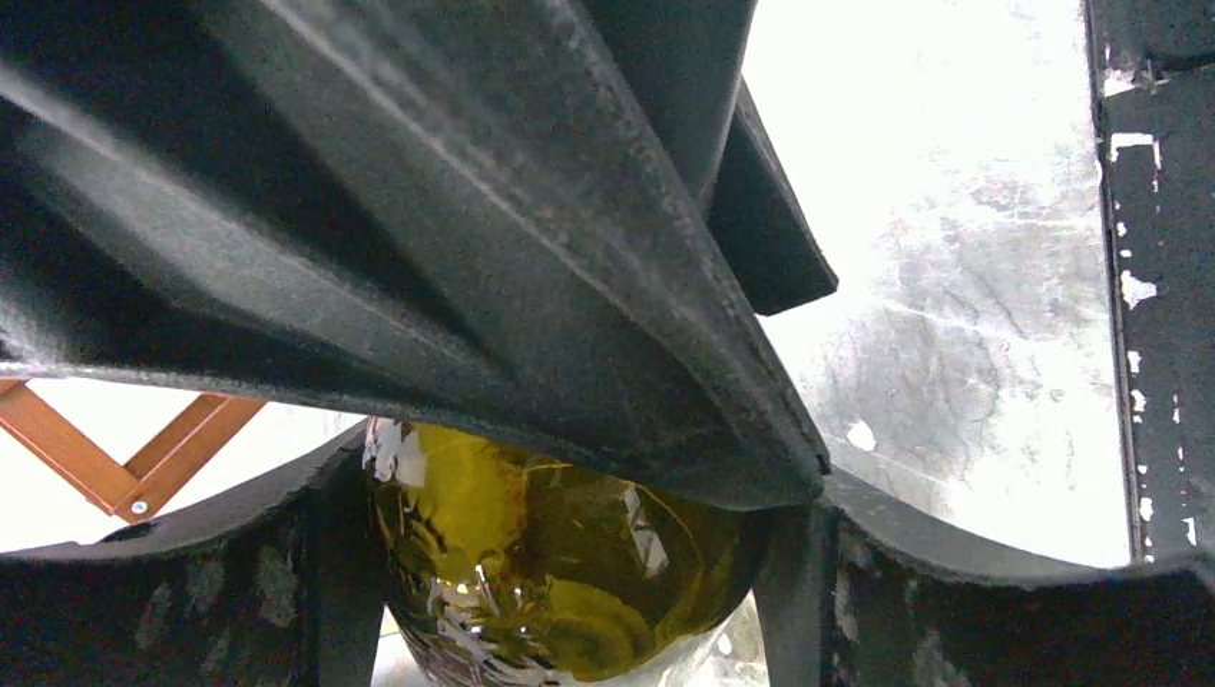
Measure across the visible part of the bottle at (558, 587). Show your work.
Actual span ≈ 5.1 cm
Edges: (382, 540), (711, 629)
Apparent span = √((711 − 382)² + (629 − 540)²) = 341 px
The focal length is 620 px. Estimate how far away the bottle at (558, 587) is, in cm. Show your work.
Distance = focal length × actual span ÷ apparent span = 620 × 5.1 ÷ 341 = 9.3 cm
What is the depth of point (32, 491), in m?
0.52
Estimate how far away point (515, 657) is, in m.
0.09
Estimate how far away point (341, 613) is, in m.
0.10
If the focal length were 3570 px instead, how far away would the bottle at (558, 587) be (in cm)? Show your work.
Distance = focal length × actual span ÷ apparent span = 3570 × 5.1 ÷ 341 = 53.4 cm
